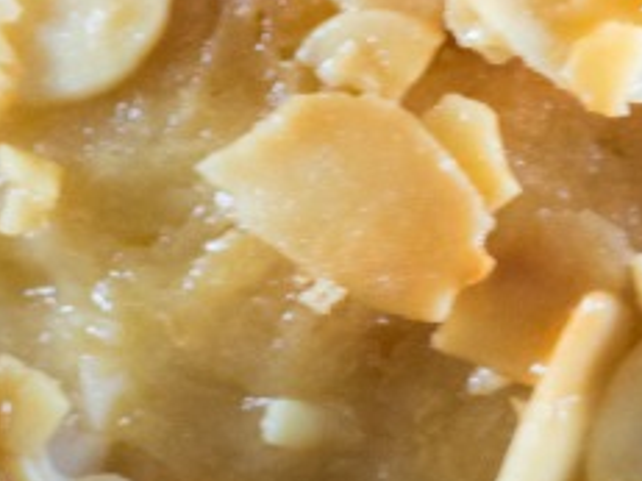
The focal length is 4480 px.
**Let me know the depth of the golden brown almond at (357,201). Tell me briefly.**
The camera sees the golden brown almond at (357,201) at a depth of 10.0 inches.

**Width across the golden brown almond at (357,201), please. Tell me briefly.**
The span of the golden brown almond at (357,201) from edge to edge is 0.4 inches.

